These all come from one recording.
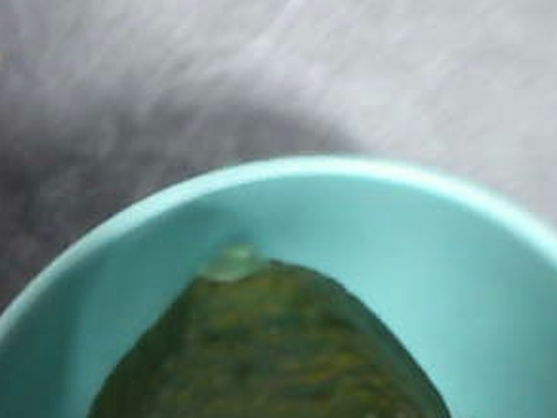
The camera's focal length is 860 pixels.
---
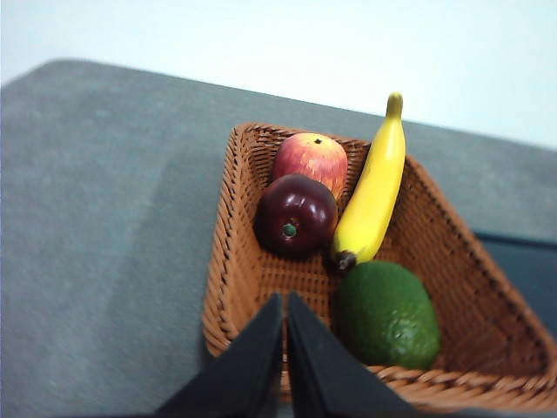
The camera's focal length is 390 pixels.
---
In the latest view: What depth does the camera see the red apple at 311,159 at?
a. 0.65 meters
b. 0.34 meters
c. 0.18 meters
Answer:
b
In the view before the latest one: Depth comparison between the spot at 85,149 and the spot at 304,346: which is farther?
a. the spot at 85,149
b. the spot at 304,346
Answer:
a
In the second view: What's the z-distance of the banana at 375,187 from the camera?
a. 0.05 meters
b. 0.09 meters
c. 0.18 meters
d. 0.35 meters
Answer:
d
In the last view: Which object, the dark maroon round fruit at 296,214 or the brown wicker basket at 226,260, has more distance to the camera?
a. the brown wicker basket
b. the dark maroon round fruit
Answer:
b
